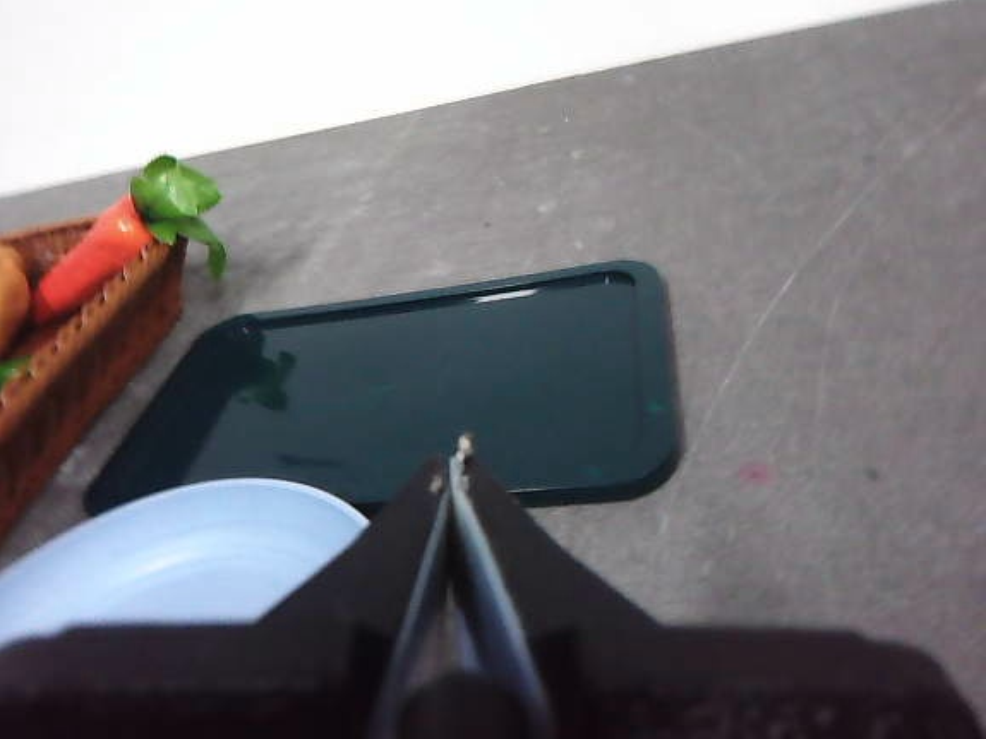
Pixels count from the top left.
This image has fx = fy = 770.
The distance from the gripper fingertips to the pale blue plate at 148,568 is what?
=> 0.234 metres
